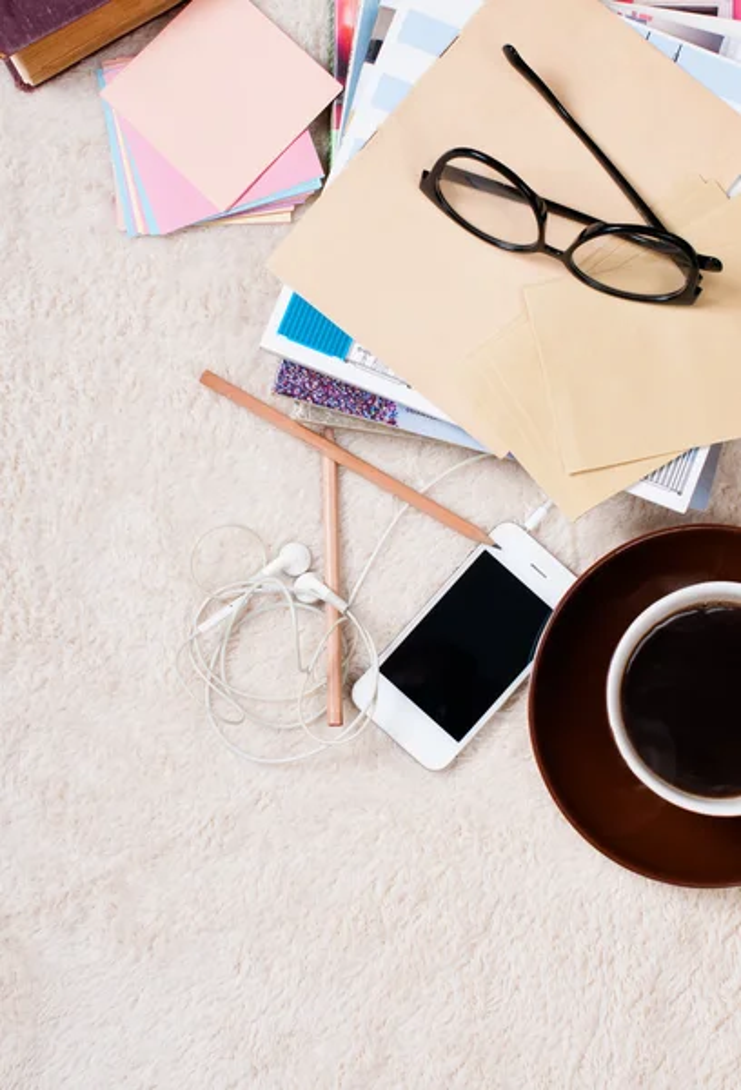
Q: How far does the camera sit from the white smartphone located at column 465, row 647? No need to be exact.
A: 82 centimetres
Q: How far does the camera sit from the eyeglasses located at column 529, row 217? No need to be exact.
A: 78 centimetres
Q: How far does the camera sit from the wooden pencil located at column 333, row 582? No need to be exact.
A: 81 centimetres
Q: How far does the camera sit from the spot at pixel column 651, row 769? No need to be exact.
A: 73 centimetres
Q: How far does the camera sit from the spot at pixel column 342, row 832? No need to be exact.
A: 82 centimetres
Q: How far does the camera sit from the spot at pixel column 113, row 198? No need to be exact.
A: 83 centimetres
